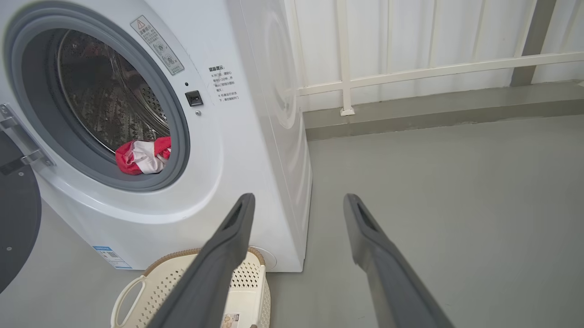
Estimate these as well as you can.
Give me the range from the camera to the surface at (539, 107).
I'd estimate 940 millimetres.

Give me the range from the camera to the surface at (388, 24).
I'd estimate 1000 millimetres.

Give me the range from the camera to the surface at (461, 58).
I'd estimate 1023 millimetres.

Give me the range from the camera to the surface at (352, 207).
I'd estimate 97 millimetres.

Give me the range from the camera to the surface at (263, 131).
I'd estimate 350 millimetres.

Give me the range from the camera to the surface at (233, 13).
I'd estimate 271 millimetres.

